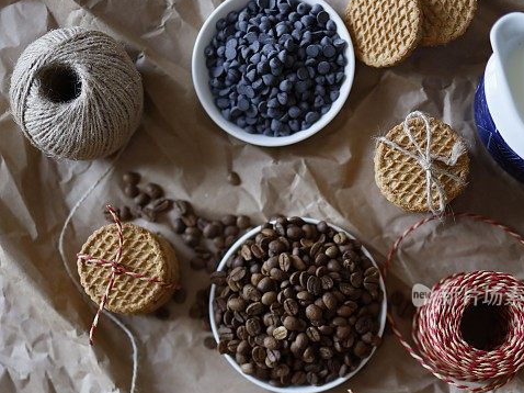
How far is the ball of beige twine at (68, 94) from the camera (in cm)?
49.7
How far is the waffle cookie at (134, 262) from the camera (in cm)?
51.4
